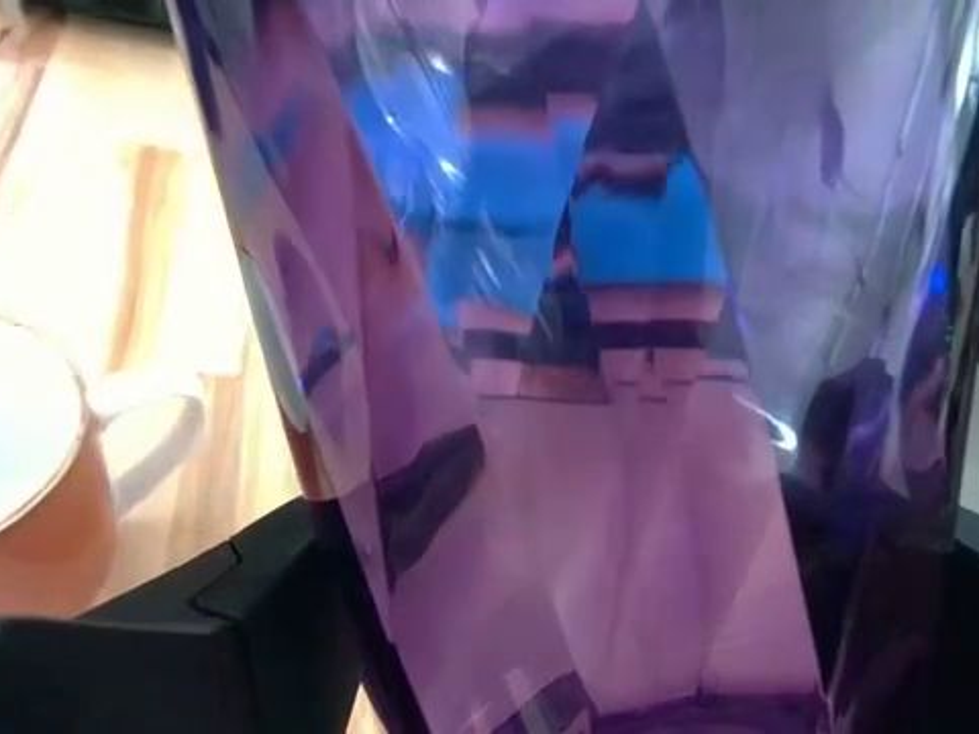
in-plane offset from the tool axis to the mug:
left 6.8in, down 1.9in
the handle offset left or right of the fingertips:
left 6.7in
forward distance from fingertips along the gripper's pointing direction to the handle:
4.9in
